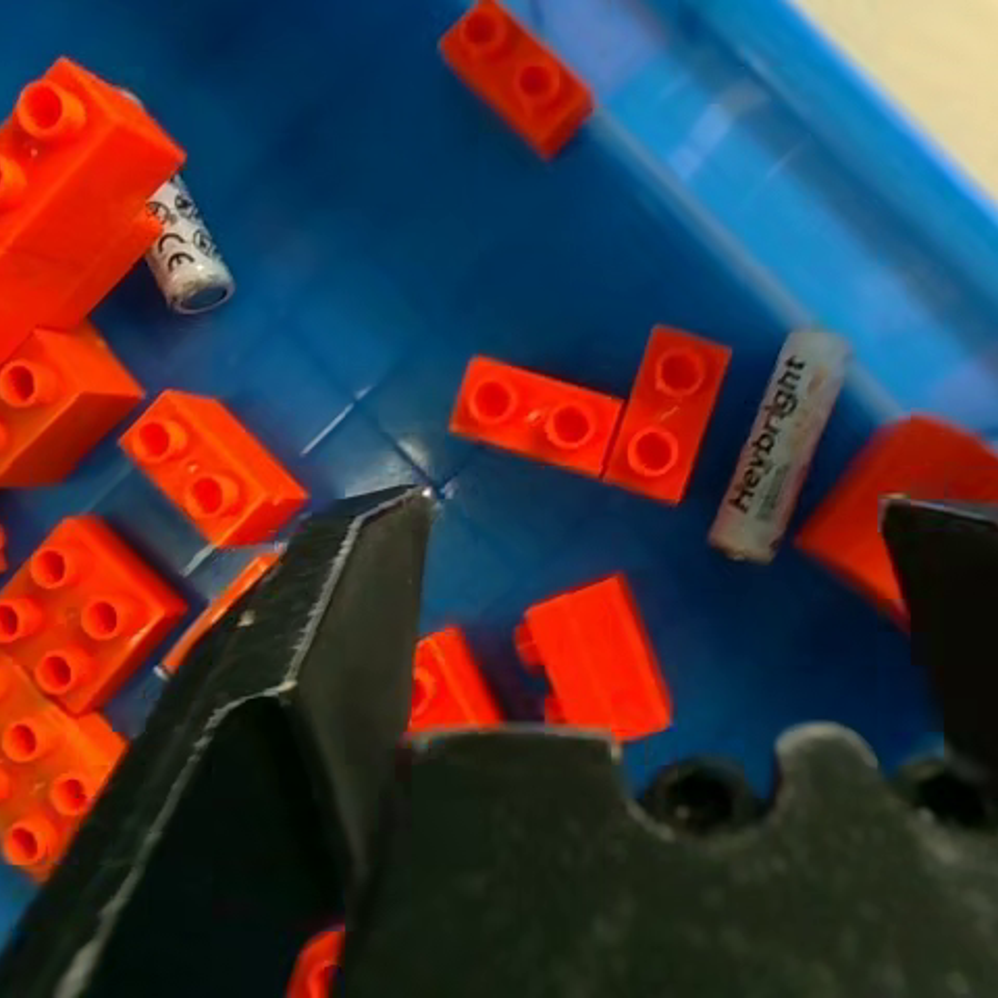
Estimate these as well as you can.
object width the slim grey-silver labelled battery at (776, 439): 13 mm
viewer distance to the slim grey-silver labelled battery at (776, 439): 161 mm
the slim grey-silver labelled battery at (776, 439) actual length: 48 mm
